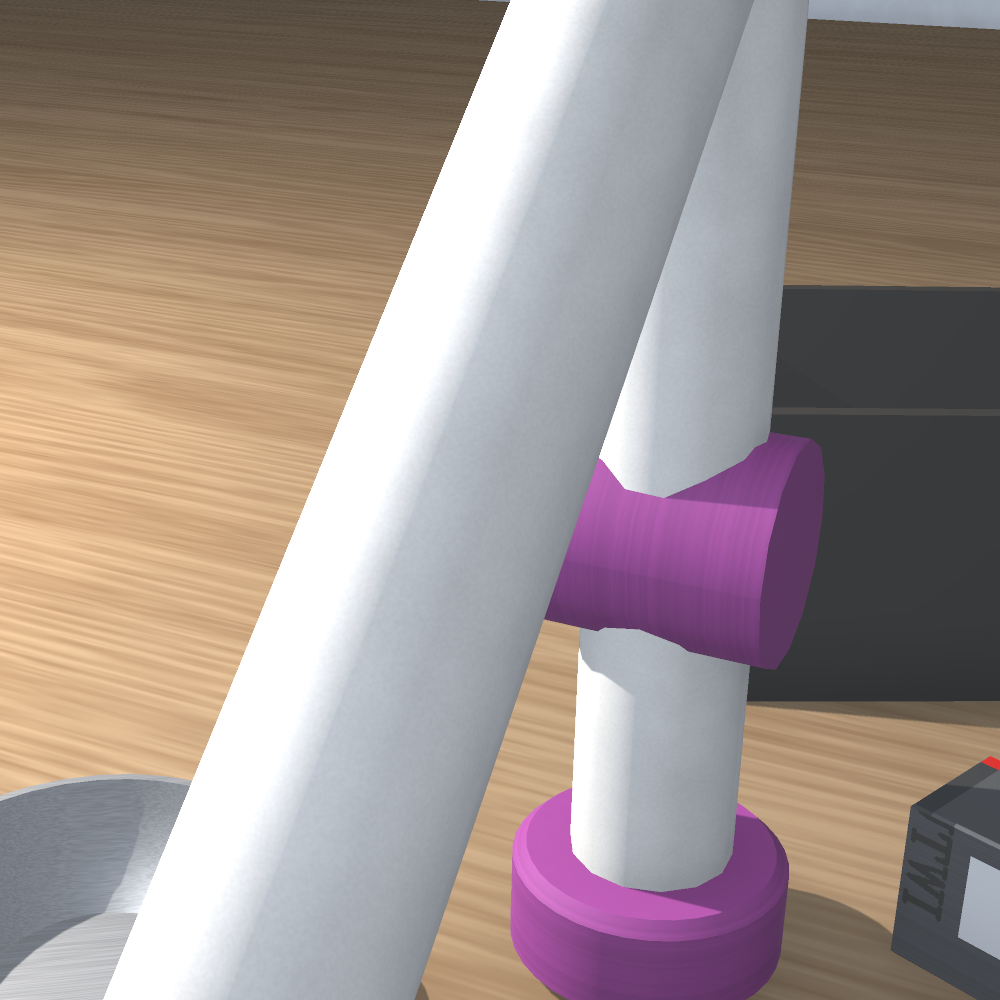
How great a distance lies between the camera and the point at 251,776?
0.817 feet

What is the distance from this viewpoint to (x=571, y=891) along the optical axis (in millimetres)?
438

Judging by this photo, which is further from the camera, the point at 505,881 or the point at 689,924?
the point at 505,881

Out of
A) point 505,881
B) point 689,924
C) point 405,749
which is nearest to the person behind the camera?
point 405,749

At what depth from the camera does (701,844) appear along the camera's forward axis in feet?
1.433

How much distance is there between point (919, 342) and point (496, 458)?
1.782 feet

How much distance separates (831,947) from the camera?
47.3 cm

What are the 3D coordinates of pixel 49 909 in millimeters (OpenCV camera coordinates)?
(-137, 124, 471)

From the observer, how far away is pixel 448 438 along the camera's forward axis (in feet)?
0.877

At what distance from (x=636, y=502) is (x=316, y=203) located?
3.938 feet

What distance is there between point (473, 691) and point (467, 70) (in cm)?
252.5

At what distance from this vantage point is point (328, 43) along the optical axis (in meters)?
3.047

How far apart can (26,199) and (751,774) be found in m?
1.179

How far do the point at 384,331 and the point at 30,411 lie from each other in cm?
69.0

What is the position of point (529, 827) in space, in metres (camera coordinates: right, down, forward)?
(0.009, 0.099, 0.468)

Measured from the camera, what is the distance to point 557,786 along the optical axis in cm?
55.4

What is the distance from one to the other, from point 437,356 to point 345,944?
10.1cm

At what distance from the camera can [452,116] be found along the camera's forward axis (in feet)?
7.007

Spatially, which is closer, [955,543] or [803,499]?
[803,499]

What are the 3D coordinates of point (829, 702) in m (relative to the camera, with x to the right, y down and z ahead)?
(0.131, 0.080, 0.616)

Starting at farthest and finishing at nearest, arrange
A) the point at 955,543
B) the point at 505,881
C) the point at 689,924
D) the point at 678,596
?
the point at 955,543 → the point at 505,881 → the point at 689,924 → the point at 678,596

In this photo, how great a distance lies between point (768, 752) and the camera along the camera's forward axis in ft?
1.901
